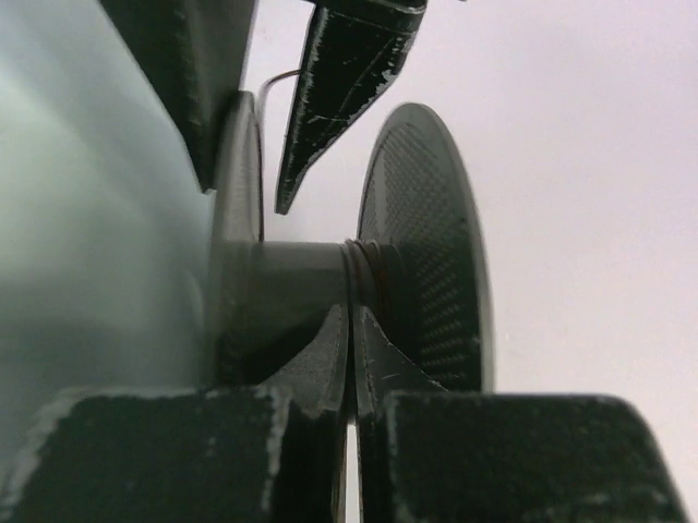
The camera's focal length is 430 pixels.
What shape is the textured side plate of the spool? A flat, round disc
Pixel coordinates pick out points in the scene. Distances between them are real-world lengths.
What distance separates point x=119, y=78 from point x=62, y=72? About 4 centimetres.
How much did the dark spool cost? The photo doesn't show what the spool cost, so I can't tell.
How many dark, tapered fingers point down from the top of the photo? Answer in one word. Two
